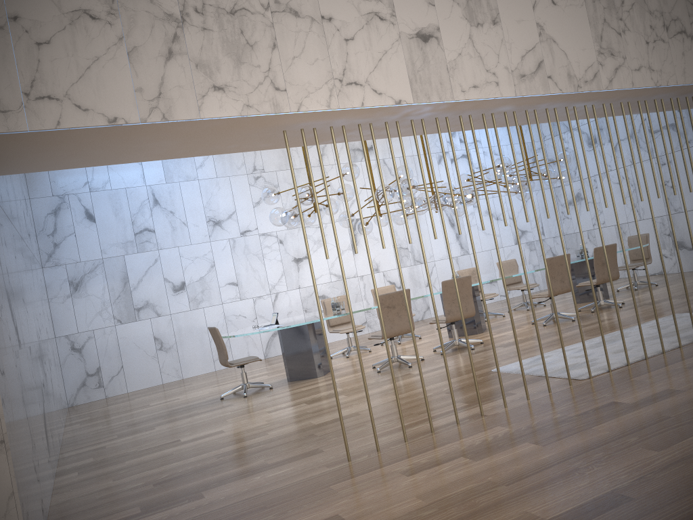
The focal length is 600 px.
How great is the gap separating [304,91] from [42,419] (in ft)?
12.6

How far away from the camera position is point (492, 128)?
588 inches

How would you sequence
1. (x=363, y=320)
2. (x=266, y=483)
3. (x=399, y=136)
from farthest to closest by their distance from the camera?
(x=363, y=320) > (x=399, y=136) > (x=266, y=483)

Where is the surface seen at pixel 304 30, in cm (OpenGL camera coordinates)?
(-30, 162, -425)

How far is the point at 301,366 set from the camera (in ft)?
27.7

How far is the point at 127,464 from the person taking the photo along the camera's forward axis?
5.58m

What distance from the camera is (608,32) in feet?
18.0

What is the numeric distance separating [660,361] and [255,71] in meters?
4.34

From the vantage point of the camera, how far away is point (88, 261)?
10920 mm

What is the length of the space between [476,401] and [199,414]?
3.69 metres

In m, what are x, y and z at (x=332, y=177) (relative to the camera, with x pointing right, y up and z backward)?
(-0.30, 1.79, -13.05)

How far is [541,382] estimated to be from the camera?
556 cm

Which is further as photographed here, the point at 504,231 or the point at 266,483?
the point at 504,231

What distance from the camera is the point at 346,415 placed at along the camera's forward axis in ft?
19.0

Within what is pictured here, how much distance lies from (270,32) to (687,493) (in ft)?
12.0

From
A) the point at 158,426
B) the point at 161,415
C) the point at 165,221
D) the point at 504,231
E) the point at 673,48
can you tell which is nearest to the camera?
the point at 673,48

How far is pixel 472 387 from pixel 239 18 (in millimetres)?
3943

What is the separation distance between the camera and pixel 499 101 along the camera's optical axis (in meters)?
5.02

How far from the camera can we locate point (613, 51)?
5480mm

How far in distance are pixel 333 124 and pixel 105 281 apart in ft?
25.4

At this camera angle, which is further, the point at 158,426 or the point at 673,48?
the point at 158,426

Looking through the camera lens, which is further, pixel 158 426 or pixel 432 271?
pixel 432 271

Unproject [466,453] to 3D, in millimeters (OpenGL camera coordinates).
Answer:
(802, -1290, -4007)
